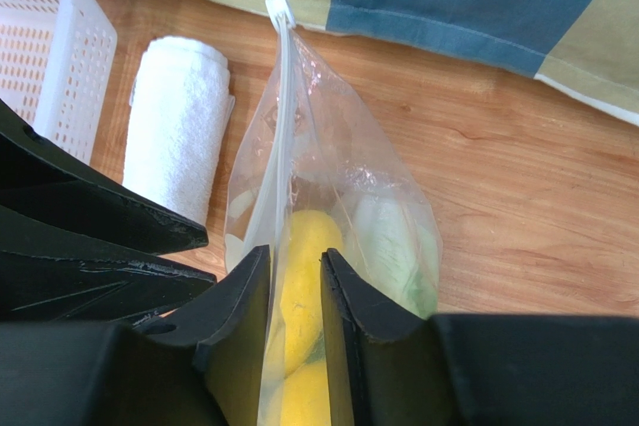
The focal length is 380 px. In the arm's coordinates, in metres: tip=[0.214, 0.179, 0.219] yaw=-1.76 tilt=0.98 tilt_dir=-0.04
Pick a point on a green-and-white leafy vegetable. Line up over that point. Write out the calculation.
Green-and-white leafy vegetable: pixel (387, 244)
Going straight down, the gripper lands at: (347, 248)
Offset right in the image ≈ 0.036 m
Offset up in the image ≈ 0.004 m
Image right, in the arm's axes = (cos(yaw), sin(yaw)) = (cos(-1.76), sin(-1.76)) = (-0.188, -0.982)
Image up, in the arm's axes = (-sin(yaw), cos(yaw)) = (0.982, -0.188)
Move = offset right × image right + offset up × image up = 0.036 × (-0.188, -0.982) + 0.004 × (0.982, -0.188) = (-0.003, -0.036) m
New position = tip + move = (0.214, 0.179) + (-0.003, -0.036) = (0.211, 0.143) m
Distance to move = √((-0.003)² + (-0.036)²) = 0.036 m
Lined up before moving (within 0.02 m)? 0.036 ≥ 0.02, so no
